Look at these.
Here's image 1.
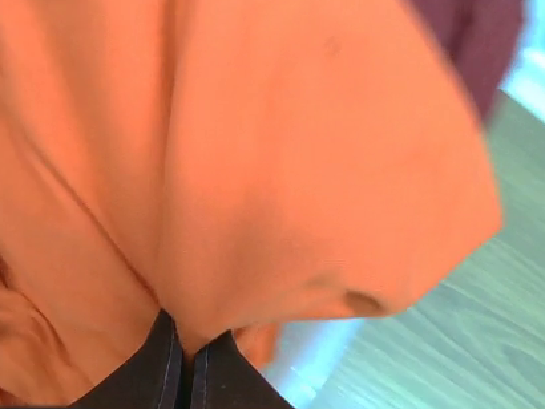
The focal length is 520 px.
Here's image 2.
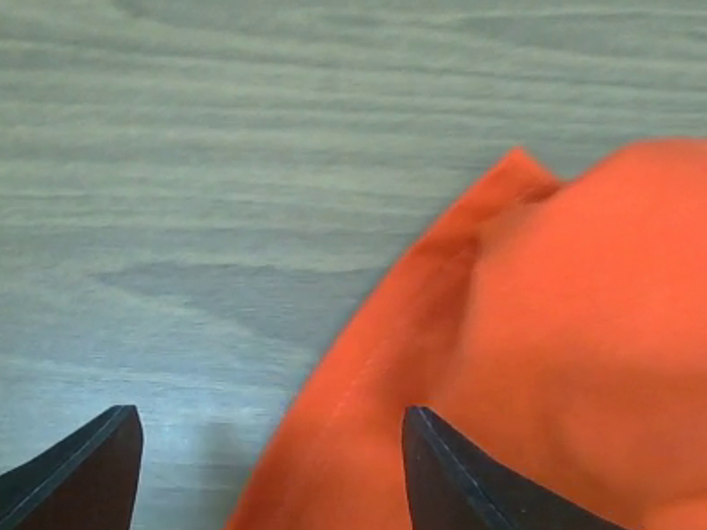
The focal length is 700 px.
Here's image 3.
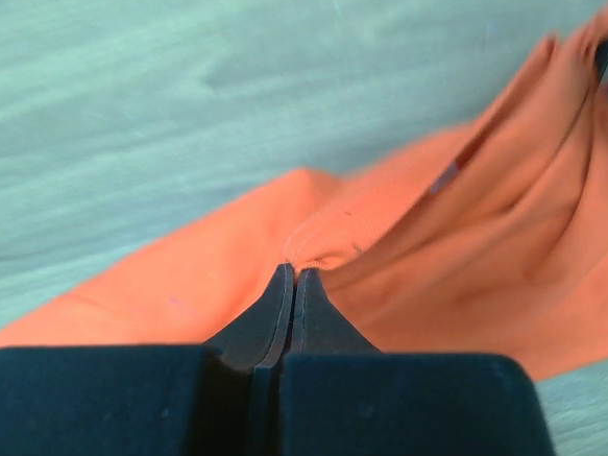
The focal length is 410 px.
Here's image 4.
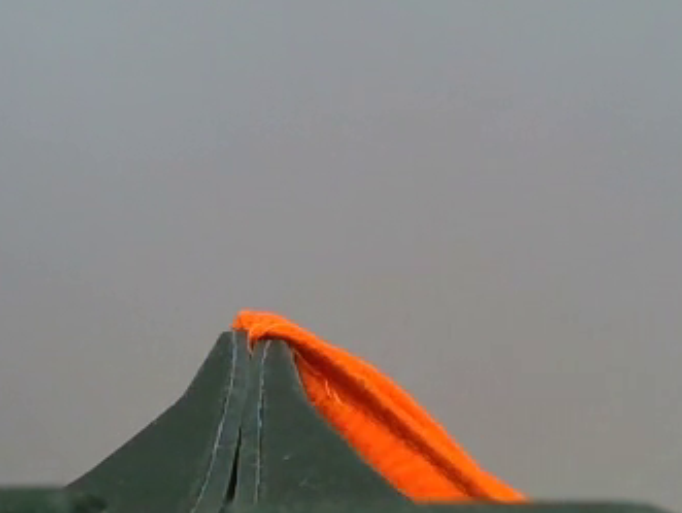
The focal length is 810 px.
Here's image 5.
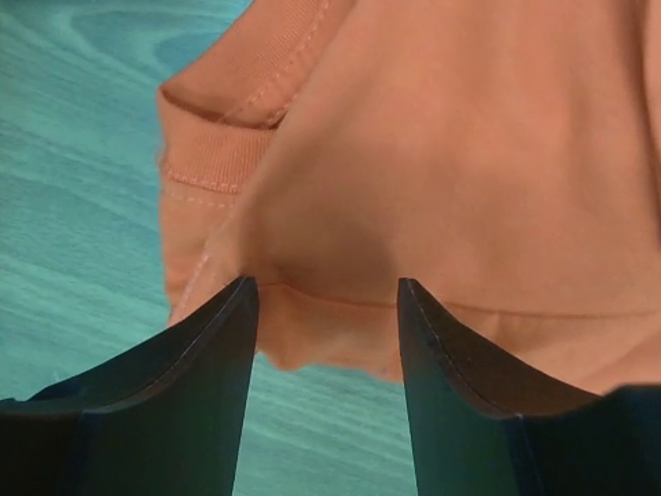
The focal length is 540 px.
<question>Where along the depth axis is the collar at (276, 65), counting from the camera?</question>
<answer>6.0 in.</answer>
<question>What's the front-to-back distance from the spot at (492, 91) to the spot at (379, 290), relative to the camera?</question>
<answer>1.1 in.</answer>
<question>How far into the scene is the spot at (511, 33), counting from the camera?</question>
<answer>5.4 in.</answer>
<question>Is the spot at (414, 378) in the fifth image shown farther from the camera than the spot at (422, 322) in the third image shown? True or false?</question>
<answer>False.</answer>
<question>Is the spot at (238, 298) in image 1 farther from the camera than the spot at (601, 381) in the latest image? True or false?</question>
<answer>False.</answer>
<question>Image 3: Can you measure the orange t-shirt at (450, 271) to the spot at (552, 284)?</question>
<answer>2.1 in.</answer>
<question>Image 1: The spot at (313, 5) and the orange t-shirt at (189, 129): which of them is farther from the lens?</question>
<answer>The spot at (313, 5).</answer>
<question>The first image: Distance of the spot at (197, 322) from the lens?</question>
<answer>4.8 in.</answer>
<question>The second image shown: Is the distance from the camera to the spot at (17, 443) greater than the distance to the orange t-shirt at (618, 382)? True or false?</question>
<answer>True.</answer>
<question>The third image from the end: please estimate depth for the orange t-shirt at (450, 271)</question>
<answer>7.9 in.</answer>
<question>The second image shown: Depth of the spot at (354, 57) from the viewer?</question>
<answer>9.2 in.</answer>
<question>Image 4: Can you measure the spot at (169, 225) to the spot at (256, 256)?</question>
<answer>2.4 in.</answer>
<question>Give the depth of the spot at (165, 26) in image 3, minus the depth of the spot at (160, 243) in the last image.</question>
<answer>2.5 in.</answer>
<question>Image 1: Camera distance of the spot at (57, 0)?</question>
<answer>5.8 in.</answer>
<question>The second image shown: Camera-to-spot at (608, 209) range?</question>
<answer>7.2 in.</answer>
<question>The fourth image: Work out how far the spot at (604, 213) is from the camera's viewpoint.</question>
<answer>21.6 in.</answer>
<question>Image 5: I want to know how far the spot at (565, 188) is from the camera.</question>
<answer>5.9 in.</answer>
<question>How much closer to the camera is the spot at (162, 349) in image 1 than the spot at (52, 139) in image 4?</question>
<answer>15.5 in.</answer>
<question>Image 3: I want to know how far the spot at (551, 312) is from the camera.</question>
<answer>7.9 in.</answer>
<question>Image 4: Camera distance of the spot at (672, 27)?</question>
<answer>19.8 in.</answer>
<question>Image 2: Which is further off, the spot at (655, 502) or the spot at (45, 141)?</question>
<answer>The spot at (45, 141).</answer>
